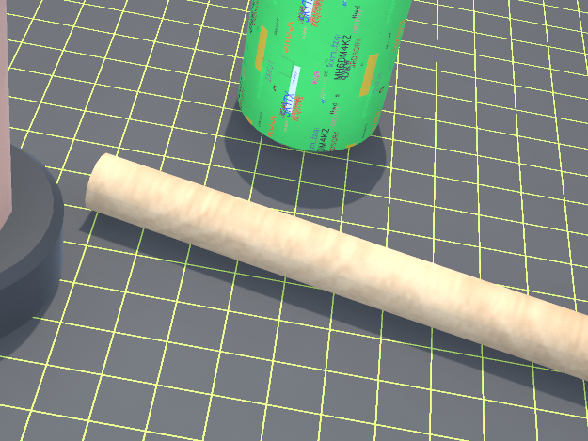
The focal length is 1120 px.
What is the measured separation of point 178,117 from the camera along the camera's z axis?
0.526m

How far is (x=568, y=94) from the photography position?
587 millimetres

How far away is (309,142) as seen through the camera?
20.12 inches

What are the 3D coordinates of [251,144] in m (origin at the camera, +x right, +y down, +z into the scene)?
(-0.020, -0.036, 0.520)

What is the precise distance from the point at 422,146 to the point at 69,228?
17.7 centimetres

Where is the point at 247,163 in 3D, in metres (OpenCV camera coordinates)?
(-0.021, -0.026, 0.511)

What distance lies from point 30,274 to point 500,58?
30.3cm

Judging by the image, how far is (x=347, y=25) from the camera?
0.465 meters

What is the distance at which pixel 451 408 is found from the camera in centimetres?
43.1

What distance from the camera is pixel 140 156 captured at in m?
0.503

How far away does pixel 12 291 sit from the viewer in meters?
0.404

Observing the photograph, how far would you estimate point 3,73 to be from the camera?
369 millimetres

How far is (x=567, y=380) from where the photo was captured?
45.0 cm

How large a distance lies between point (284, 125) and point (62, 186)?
4.06 inches

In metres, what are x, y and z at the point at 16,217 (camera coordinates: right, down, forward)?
(-0.104, -0.001, 0.418)
